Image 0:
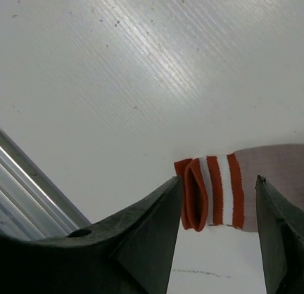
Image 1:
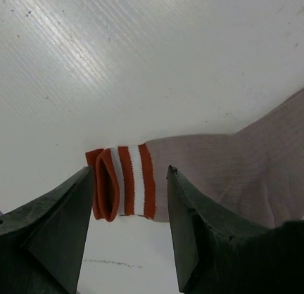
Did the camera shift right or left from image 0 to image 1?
right
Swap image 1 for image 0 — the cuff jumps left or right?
right
